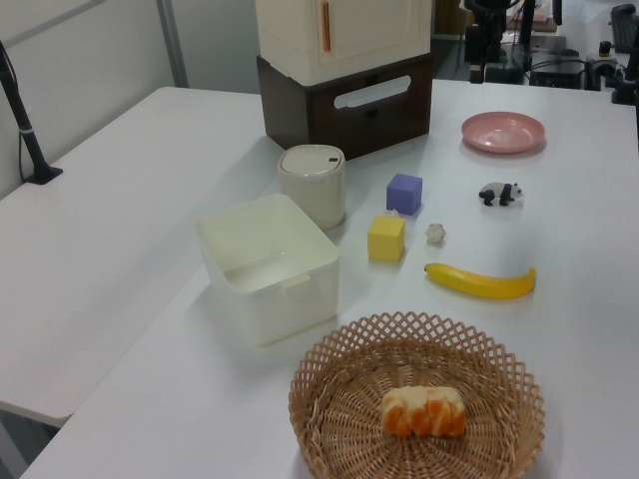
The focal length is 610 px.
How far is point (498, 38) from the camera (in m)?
1.054
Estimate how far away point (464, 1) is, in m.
0.980
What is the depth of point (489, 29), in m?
0.987
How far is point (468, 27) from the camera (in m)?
0.958
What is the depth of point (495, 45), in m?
1.065
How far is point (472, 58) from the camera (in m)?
0.979
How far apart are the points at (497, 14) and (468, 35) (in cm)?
9.3
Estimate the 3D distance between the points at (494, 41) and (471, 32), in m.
0.126
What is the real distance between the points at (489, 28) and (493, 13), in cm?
2.7
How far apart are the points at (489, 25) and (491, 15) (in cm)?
1.6
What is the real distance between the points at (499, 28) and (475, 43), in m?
0.092
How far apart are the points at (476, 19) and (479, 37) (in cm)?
3.9
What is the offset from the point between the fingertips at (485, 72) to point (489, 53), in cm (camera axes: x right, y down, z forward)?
1.3, -4.0, 2.2
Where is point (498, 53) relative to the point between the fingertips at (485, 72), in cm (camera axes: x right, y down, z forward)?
2.7, -3.7, 1.4
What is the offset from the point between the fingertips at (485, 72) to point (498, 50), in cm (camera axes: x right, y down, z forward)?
2.6, -4.2, 1.1
